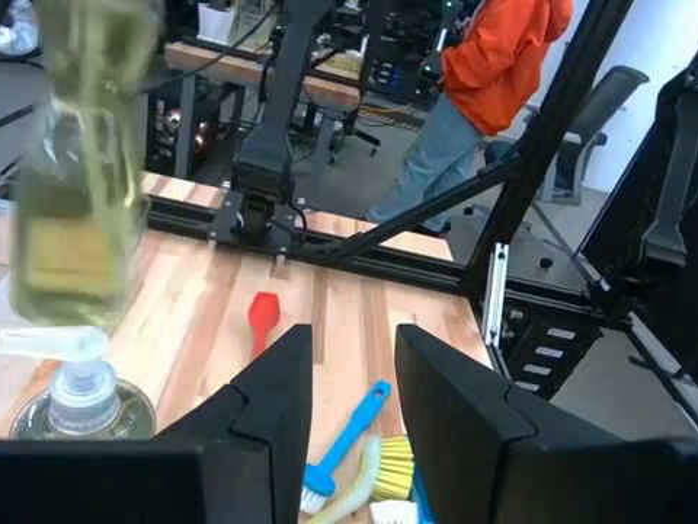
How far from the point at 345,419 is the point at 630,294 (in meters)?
0.542

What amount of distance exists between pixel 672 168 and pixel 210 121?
2329 millimetres

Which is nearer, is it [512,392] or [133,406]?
[512,392]

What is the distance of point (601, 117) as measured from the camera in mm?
2582

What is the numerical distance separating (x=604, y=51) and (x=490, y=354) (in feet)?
1.334

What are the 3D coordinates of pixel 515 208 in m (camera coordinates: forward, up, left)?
(0.695, 0.076, -0.237)

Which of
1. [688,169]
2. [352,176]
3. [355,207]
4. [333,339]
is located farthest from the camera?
[352,176]

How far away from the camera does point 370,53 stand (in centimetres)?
224.4

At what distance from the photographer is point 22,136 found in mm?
2697

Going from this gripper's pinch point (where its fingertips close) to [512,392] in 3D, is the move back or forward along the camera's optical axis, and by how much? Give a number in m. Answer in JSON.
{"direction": "back", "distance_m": 0.036}

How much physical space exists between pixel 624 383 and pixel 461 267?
1.772 metres

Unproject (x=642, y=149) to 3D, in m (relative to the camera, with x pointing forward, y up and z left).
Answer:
(2.699, 0.619, -1.605)

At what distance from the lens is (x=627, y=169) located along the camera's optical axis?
2.761 m

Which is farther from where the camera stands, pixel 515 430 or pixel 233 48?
pixel 233 48

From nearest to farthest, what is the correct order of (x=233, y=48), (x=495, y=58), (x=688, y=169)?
(x=688, y=169) < (x=495, y=58) < (x=233, y=48)

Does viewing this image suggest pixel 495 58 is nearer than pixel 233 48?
Yes

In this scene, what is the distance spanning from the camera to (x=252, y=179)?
2.149 feet

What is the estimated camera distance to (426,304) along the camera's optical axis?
0.740 metres

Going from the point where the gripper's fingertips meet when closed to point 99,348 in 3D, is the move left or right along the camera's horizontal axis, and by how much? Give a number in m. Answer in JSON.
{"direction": "left", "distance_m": 0.109}

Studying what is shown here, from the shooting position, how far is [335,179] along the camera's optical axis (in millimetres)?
3154

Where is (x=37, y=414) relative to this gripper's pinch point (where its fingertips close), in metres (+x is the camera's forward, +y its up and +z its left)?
(0.099, -0.051, 0.149)

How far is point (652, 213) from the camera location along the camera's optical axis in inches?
29.21

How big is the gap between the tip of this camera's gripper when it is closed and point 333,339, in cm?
51.1

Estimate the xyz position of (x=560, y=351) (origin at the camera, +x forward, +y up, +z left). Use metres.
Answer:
(0.828, -0.153, -0.359)

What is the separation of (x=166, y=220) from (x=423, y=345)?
27.62 inches

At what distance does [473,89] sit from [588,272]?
1.627 meters

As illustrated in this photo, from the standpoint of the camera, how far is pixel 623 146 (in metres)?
3.616
